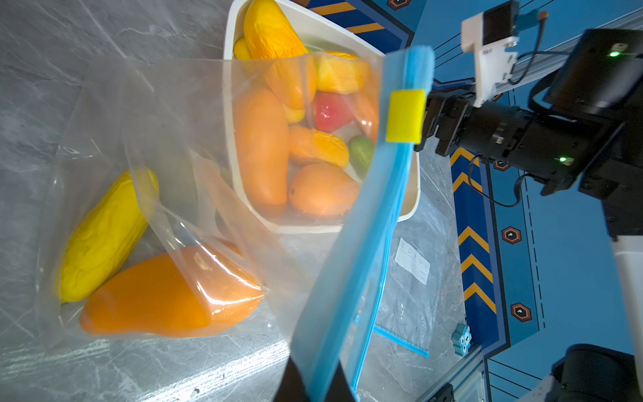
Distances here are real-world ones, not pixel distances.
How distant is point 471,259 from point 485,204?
0.557 ft

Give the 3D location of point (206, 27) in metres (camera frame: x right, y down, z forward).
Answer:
(-0.148, -0.216, 0.305)

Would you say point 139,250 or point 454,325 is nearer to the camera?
point 139,250

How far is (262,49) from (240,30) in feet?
0.118

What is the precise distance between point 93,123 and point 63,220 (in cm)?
9.4

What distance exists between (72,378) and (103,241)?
12.3 centimetres

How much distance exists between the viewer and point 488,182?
2.262 ft

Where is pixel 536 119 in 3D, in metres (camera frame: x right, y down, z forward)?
(0.236, -0.078, 0.239)

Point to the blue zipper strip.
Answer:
(365, 226)

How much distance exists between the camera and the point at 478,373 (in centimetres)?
66.9

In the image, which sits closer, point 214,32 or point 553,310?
point 214,32

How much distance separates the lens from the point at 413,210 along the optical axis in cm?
43.6

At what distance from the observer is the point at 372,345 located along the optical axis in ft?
1.405

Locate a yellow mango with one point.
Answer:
(104, 236)

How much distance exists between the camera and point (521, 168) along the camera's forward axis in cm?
25.5

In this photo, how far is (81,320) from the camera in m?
0.190

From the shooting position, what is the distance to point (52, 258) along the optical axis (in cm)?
20.5

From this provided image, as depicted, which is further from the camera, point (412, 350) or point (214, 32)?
point (412, 350)

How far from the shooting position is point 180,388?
9.94 inches
